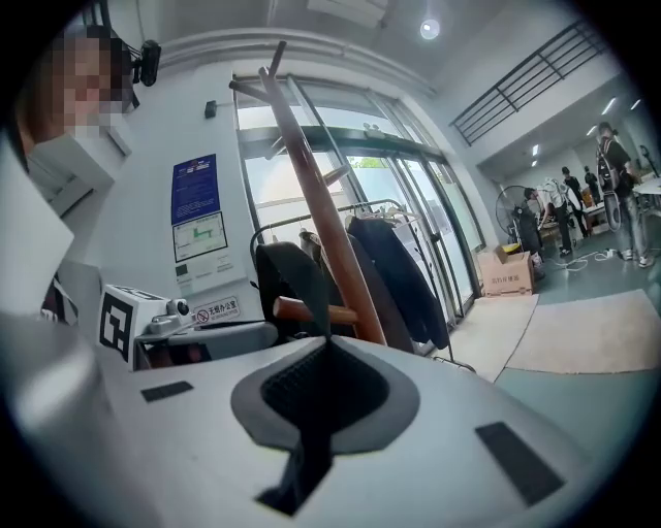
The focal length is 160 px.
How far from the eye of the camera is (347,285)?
6.78 inches

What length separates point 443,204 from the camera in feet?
6.647

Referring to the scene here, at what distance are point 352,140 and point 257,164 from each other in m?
1.101

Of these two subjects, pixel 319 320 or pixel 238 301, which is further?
pixel 238 301

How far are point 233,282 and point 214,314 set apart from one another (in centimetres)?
19.7

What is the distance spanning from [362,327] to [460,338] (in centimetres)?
211.3

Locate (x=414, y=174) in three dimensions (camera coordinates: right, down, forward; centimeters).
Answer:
(119.6, -124.4, 189.6)

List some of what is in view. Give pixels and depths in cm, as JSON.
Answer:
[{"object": "peg", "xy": [292, 307], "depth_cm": 12.3}]

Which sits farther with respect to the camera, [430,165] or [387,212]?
[430,165]

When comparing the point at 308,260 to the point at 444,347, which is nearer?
the point at 308,260

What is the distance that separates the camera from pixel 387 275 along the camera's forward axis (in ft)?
2.160

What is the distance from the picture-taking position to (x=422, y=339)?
650 mm

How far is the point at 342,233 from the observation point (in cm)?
17.9

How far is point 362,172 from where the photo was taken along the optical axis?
1556mm

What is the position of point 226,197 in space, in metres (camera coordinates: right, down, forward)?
(-0.574, -0.357, 0.732)

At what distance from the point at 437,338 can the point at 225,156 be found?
1.579m

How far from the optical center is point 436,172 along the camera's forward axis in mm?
2204

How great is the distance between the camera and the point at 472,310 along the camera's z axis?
173.3 centimetres
